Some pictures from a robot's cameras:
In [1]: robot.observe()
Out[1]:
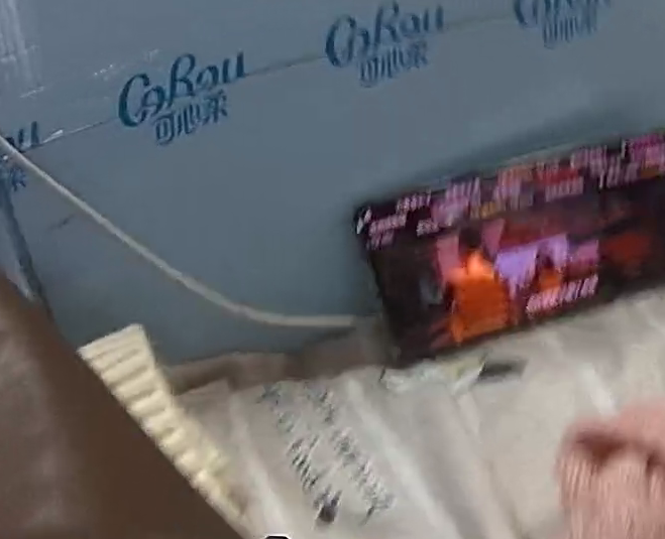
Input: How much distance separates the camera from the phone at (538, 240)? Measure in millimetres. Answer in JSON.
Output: {"result_mm": 325}
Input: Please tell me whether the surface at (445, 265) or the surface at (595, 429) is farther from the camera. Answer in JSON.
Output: {"result": "surface at (445, 265)"}
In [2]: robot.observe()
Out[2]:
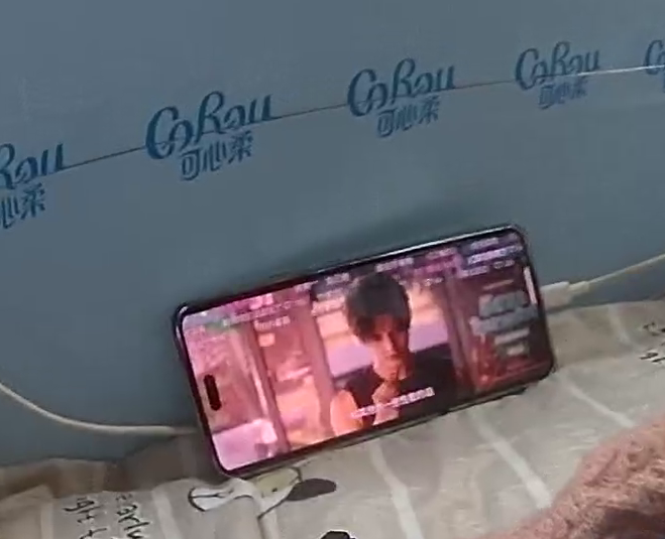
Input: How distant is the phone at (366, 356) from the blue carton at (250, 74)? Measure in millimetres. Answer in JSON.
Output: {"result_mm": 127}
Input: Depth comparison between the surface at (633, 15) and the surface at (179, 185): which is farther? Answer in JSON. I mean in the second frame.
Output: {"result": "surface at (633, 15)"}
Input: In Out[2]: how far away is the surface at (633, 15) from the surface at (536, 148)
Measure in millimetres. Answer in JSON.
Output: {"result_mm": 100}
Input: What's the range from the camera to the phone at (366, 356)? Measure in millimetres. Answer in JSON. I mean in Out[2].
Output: {"result_mm": 317}
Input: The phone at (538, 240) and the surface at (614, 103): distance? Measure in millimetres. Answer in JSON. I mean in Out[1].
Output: {"result_mm": 83}
